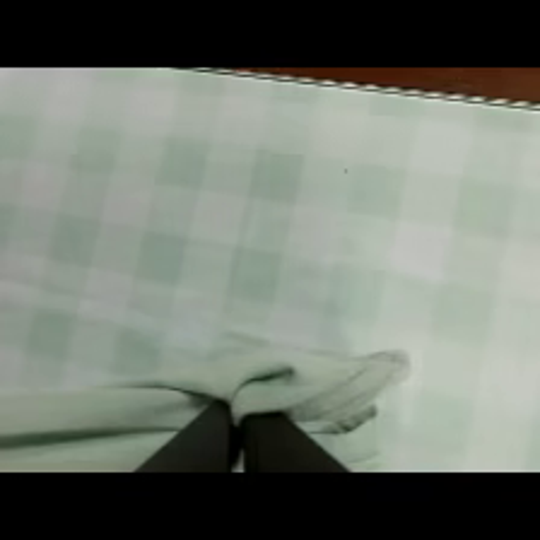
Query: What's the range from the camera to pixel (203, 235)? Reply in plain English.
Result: That's 0.451 m.
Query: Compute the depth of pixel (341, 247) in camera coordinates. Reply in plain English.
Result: It's 0.431 m away.
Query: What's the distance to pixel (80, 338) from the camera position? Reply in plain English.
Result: Maybe 0.458 m.
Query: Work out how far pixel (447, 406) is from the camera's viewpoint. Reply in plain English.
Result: It's about 0.405 m away.
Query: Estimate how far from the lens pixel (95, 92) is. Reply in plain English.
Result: The camera is 0.479 m from pixel (95, 92).
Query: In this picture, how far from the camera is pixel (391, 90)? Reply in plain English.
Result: The depth is 0.443 m.
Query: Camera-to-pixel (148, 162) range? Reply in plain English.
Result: It's 0.465 m away.
